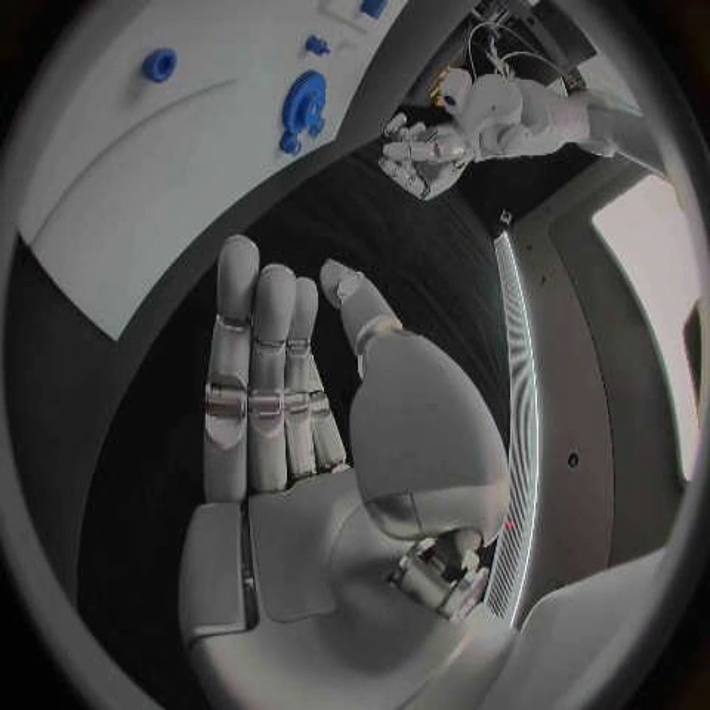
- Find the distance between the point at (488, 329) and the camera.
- 136.6 cm
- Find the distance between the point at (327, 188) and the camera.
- 88.0 cm
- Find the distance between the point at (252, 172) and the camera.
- 16.7 cm
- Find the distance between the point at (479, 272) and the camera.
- 152.9 cm
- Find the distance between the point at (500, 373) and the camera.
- 132.2 cm
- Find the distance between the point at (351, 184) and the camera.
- 97.4 cm
